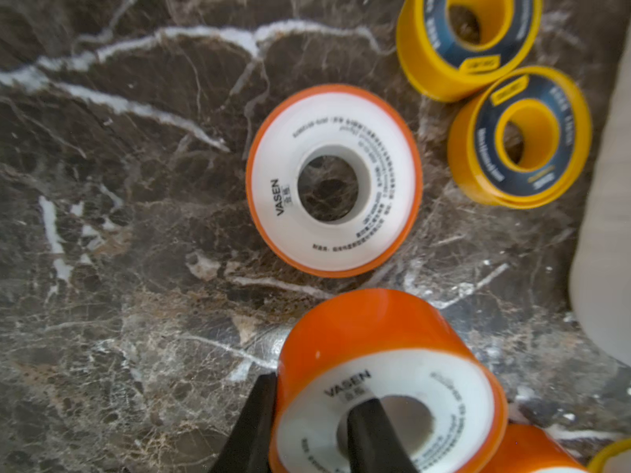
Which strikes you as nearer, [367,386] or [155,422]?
[367,386]

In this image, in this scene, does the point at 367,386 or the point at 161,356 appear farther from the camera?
the point at 161,356

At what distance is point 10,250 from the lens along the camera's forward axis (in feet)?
0.414

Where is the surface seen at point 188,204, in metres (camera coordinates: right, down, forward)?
(-0.062, -0.015, 0.129)

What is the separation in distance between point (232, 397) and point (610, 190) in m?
0.209

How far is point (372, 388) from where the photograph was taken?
73 mm

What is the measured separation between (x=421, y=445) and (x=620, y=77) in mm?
186

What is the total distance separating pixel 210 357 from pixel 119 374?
4.7cm

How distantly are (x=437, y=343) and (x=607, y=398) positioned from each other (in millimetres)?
172

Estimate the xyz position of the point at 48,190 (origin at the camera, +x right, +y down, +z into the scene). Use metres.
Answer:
(-0.128, -0.020, 0.124)

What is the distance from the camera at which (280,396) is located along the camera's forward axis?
0.078 meters

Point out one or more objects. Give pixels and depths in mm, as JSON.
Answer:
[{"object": "flat white spool", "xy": [335, 229], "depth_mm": 112}]

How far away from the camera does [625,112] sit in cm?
12.5

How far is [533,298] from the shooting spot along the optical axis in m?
0.147

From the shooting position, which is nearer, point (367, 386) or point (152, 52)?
point (367, 386)

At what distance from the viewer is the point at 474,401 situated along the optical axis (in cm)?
7.9

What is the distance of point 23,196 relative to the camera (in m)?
0.124

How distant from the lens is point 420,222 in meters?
0.138
